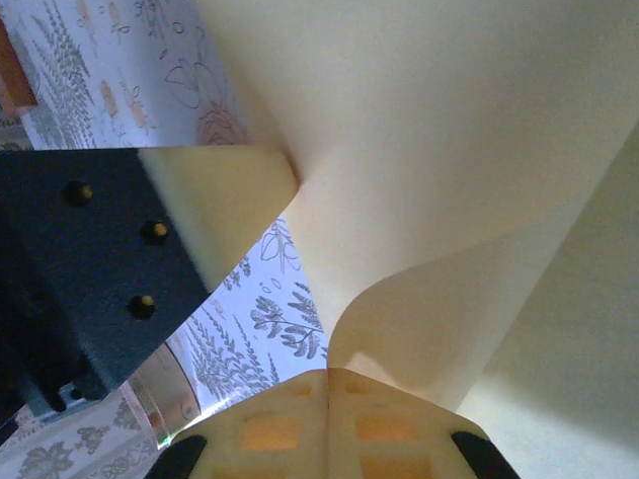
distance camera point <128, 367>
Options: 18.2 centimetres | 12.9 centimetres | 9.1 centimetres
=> 9.1 centimetres
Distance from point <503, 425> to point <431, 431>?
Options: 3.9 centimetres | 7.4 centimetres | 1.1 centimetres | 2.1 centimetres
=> 3.9 centimetres
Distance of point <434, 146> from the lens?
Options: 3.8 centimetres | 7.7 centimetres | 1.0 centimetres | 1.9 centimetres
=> 7.7 centimetres
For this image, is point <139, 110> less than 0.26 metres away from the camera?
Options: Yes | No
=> Yes
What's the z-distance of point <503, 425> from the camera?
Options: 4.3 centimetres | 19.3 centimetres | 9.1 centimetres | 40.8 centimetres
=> 9.1 centimetres
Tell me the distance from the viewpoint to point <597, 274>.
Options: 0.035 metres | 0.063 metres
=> 0.063 metres
